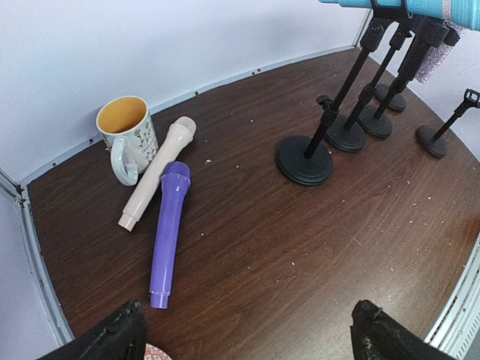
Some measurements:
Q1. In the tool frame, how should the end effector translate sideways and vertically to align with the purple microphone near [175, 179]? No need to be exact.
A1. 12 cm to the left, 6 cm down.

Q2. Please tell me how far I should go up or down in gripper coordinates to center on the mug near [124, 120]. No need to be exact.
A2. 3 cm up.

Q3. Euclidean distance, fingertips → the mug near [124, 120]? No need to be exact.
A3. Approximately 40 cm.

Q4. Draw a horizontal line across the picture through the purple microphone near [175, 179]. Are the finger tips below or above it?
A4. Below.

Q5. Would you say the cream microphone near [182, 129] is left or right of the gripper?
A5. Left.

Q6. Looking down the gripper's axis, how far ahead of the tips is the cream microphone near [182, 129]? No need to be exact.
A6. Approximately 38 cm.

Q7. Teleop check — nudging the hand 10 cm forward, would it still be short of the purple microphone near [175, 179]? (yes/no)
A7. Yes.

